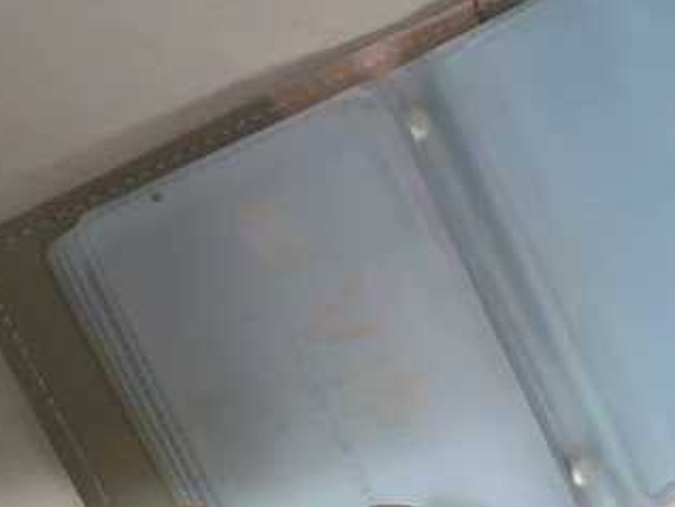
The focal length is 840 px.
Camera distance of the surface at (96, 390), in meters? 0.135
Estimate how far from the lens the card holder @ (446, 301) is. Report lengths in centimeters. 14.6
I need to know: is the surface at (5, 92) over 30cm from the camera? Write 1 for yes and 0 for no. 0
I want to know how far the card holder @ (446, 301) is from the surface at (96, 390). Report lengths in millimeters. 60
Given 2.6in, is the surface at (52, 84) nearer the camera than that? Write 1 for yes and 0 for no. 0
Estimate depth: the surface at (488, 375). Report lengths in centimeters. 14.8
